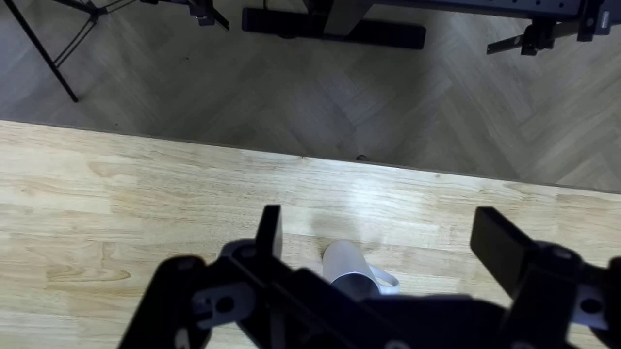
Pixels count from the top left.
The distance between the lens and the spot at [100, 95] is 137.0 centimetres.
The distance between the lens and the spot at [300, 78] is 138.6 centimetres.
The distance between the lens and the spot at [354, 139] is 144.6 centimetres.
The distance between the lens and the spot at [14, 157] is 57.5 centimetres.
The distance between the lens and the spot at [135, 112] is 138.9 centimetres.
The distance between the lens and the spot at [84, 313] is 64.3 centimetres.
